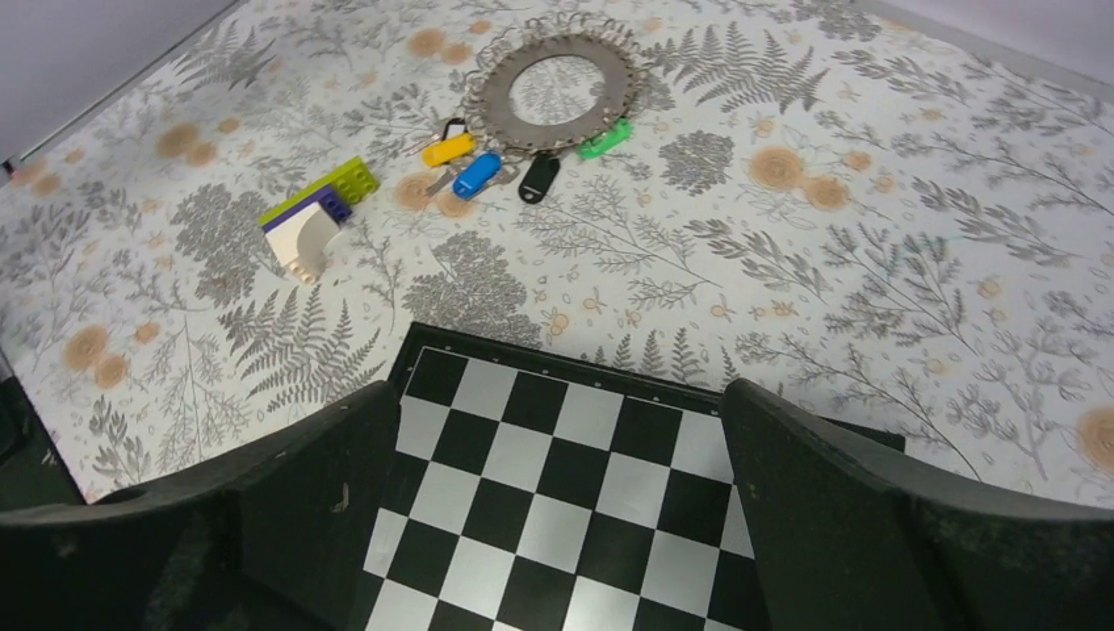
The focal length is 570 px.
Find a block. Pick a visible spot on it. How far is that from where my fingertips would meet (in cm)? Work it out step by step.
Where the fingertips would meet: at (559, 392), depth ~ 14.9 cm
Block: at (300, 237), depth ~ 44.0 cm
Ahead = object depth - fingertip depth = 44.0 - 14.9 = 29.1 cm
Right of the fingertips ~ -20.3 cm
Down from the fingertips ~ -8.4 cm
Distance = sqrt(ahead**2 + right**2 + down**2) = sqrt(29.1**2 + (-20.3)**2 + (-8.4)**2) = 36.5 cm
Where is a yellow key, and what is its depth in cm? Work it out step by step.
Pixel: (453, 147)
Edge pixels: (423, 160), (474, 139)
Apparent size = sqrt((474 - 423)**2 + (160 - 139)**2) = 55 px
True size ~ 4.7 cm
Depth = focal length * true size / apparent size = 570 * 4.7 / 55 = 48.7 cm
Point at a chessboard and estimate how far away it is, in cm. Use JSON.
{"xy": [562, 525], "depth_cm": 32.7}
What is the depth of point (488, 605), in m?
0.316
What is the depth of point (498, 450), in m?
0.352
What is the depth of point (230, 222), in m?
0.499
